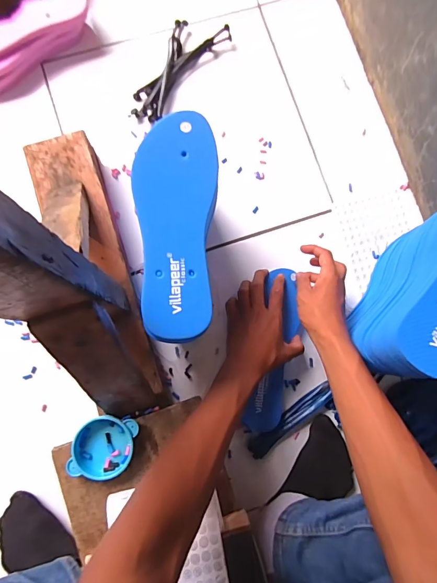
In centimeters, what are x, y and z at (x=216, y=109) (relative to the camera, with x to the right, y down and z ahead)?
(-0.3, -31.2, 62.7)

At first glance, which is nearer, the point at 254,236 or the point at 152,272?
the point at 152,272

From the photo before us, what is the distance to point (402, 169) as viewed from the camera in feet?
2.045

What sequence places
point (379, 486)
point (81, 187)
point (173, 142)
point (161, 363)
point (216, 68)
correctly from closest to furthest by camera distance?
point (379, 486) < point (173, 142) < point (81, 187) < point (161, 363) < point (216, 68)

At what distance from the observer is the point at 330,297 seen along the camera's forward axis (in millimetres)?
468

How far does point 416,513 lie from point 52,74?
0.774 metres

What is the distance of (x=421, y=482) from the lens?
31.3 cm

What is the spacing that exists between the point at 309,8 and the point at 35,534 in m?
0.956

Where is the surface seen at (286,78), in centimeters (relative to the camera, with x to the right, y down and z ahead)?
(11.8, -37.2, 64.1)

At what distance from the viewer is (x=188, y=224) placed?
1.276ft

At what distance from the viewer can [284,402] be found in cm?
57.2

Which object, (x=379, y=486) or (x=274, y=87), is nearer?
(x=379, y=486)

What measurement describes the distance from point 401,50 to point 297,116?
0.174m

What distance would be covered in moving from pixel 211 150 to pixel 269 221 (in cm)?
22.9

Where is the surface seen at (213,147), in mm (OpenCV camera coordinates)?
(-6, -158, 402)

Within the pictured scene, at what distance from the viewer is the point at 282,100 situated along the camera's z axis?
25.06 inches

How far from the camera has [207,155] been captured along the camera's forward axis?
15.79 inches

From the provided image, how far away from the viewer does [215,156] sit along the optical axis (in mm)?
403

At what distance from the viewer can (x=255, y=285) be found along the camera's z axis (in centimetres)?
53.7

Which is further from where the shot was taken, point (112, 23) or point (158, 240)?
point (112, 23)

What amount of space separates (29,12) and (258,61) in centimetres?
36.9

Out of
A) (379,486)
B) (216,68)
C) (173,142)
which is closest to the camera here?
(379,486)

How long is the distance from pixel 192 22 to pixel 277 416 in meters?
0.673
